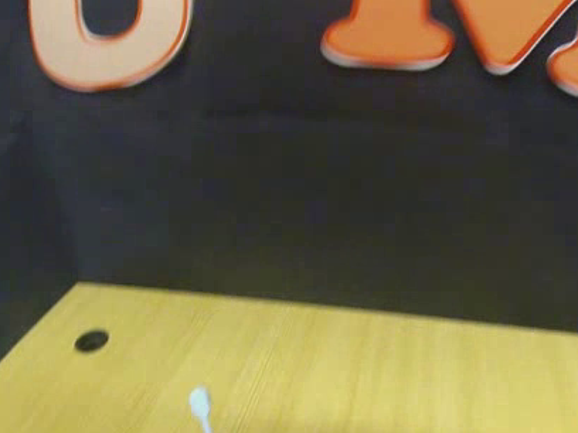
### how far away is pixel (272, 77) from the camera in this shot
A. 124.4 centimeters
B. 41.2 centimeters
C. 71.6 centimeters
B

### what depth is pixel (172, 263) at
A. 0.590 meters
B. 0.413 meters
A

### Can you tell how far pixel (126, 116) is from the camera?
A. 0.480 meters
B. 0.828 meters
A

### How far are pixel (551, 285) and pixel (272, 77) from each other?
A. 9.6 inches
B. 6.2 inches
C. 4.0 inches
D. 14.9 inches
D

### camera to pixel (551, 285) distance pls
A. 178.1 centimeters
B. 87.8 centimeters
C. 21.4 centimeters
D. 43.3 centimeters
D

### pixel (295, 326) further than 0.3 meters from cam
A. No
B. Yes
B

